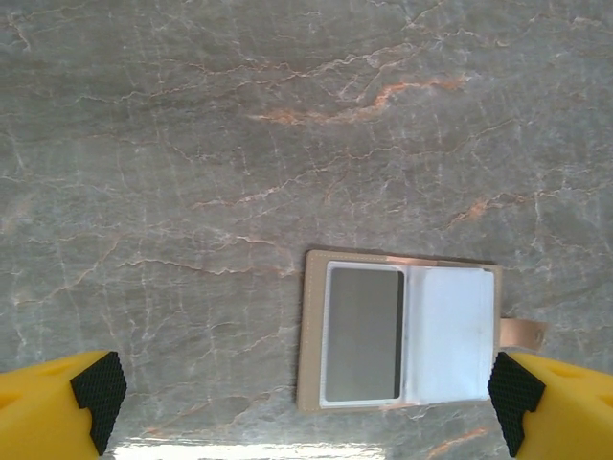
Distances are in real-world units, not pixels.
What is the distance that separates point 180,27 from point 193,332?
0.188m

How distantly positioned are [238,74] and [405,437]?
27.3 cm

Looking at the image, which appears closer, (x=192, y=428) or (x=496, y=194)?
(x=192, y=428)

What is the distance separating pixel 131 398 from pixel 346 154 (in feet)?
0.663

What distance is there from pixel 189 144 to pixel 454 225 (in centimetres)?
19.9

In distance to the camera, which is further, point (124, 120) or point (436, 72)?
point (436, 72)

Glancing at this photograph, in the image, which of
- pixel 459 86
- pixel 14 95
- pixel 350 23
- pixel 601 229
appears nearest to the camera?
pixel 14 95

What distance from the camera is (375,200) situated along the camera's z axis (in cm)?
26.6

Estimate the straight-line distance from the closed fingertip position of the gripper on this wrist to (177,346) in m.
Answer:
0.153

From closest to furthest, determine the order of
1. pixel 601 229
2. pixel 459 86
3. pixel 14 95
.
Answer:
pixel 14 95 < pixel 459 86 < pixel 601 229

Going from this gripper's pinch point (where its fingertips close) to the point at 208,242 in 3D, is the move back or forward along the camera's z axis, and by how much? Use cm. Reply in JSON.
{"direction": "forward", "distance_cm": 13.8}

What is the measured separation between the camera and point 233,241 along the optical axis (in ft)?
0.774

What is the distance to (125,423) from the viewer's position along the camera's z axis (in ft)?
0.698

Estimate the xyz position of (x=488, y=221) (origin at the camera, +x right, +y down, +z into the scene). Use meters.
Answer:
(0.146, -0.007, 0.294)

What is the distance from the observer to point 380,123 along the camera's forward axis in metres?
0.271

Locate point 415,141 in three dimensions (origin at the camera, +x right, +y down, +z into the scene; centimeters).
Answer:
(8.4, -6.6, 27.9)

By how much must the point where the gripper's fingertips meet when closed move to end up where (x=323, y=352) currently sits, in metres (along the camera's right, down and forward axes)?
(0.013, 0.045, 0.154)

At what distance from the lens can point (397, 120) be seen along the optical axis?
0.903 ft

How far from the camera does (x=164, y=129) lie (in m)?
0.227

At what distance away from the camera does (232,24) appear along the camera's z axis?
24.3 centimetres

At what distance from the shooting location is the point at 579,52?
33.4cm

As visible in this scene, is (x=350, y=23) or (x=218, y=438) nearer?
(x=218, y=438)

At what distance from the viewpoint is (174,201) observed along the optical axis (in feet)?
0.745

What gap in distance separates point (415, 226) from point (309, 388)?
0.134 metres

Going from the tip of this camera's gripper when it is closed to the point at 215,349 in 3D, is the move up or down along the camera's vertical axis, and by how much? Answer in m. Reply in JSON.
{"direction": "down", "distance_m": 0.037}

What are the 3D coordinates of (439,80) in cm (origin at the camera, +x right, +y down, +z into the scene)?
(10.6, -11.5, 28.8)

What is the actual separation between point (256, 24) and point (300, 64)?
0.038m
